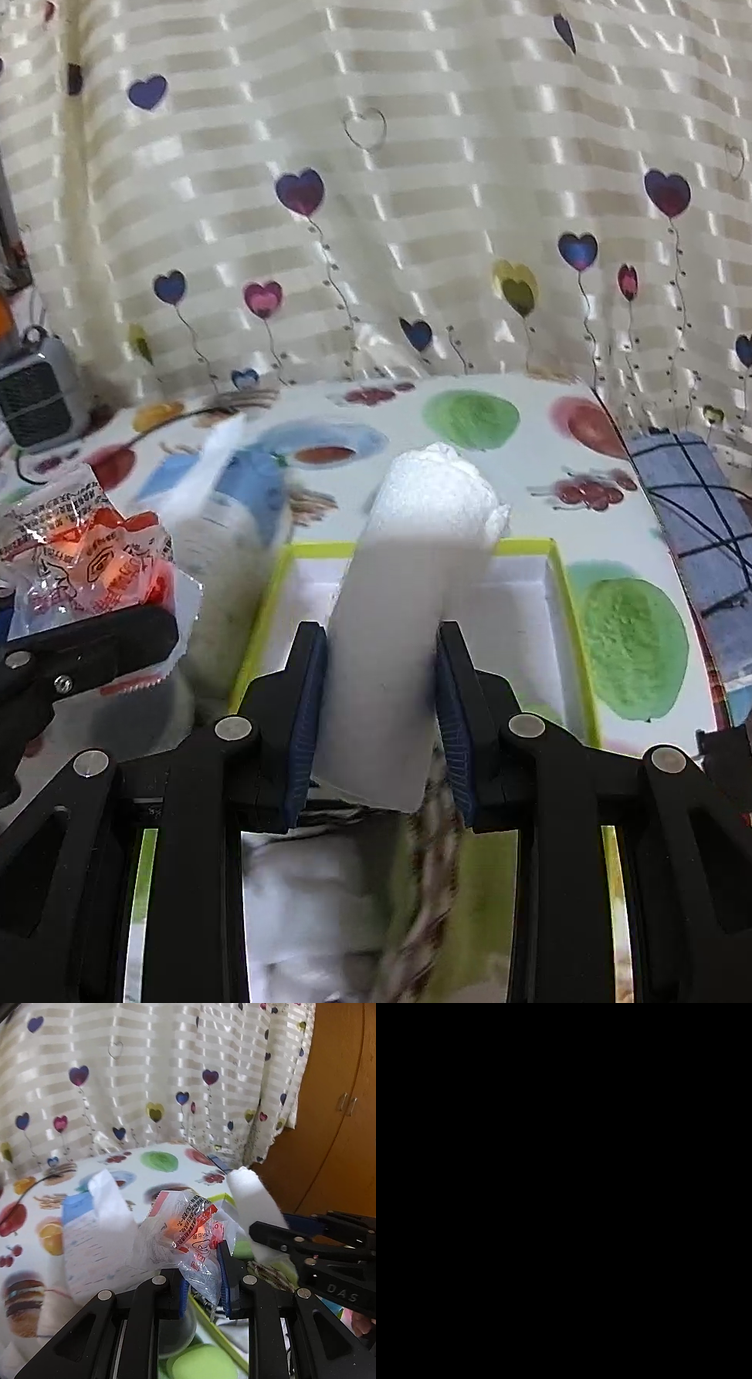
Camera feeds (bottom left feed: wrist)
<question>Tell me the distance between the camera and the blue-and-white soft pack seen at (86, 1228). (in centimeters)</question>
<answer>16.2cm</answer>
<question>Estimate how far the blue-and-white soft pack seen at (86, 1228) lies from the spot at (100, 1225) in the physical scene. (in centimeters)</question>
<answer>2.0cm</answer>
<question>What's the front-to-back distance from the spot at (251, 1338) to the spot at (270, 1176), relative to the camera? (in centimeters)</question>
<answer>92.7cm</answer>
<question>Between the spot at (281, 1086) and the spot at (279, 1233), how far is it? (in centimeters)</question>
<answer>82.0cm</answer>
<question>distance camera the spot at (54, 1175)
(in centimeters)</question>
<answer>32.6cm</answer>
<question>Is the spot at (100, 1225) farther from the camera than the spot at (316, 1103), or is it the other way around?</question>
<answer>The spot at (316, 1103)</answer>
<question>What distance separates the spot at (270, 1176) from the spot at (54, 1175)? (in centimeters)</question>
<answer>102.7cm</answer>
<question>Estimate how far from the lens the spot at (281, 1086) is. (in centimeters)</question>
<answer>64.3cm</answer>
